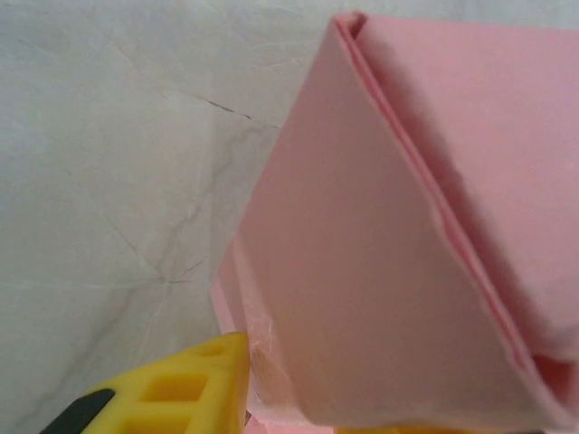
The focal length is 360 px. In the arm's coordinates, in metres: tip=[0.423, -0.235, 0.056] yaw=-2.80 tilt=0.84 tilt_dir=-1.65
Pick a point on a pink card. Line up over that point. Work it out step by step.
Pink card: pixel (399, 271)
Where the gripper would land: (287, 352)
Gap right in the picture: about -0.006 m, after correcting for the viewing angle (in raw pixels, the point is right of the landing spot)
Gap up in the picture: about 0.015 m
Picture right, in the arm's axes = (cos(yaw), sin(yaw)) = (cos(-2.80), sin(-2.80)) = (-0.942, -0.335)
Picture up, in the arm's axes = (-sin(yaw), cos(yaw)) = (0.335, -0.942)
Move = gap right * picture right + gap up * picture up = -0.006 * (-0.942, -0.335) + 0.015 * (0.335, -0.942) = (0.011, -0.012) m
Goal = tip + move = (0.423, -0.235) + (0.011, -0.012) = (0.434, -0.247) m
Length of the move = sqrt(0.011^2 + (-0.012)^2) = 0.016 m
Already lined up (within 0.02 m)? 0.016 < 0.02, so yes
